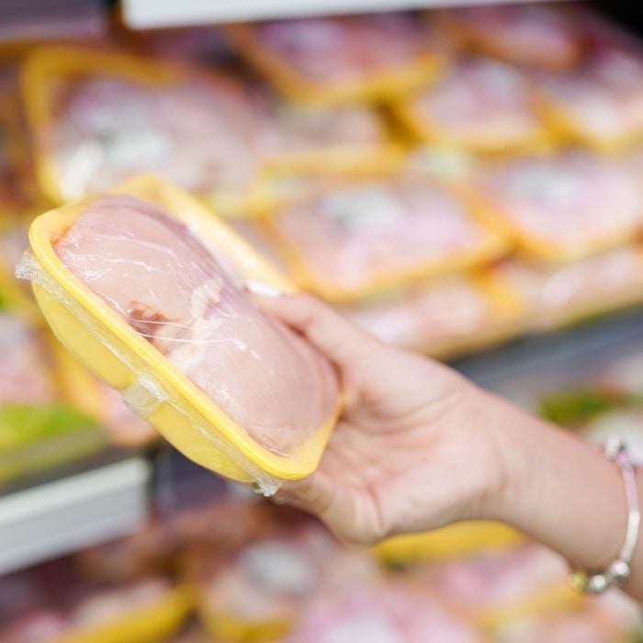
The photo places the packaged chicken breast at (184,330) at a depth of 65 centimetres.
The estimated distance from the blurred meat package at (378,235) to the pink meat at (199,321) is 39 centimetres.
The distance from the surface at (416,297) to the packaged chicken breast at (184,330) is 42 centimetres.
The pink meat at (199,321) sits 66 centimetres from the camera.
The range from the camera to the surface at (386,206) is 105 centimetres.
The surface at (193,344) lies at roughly 65 centimetres from the camera.
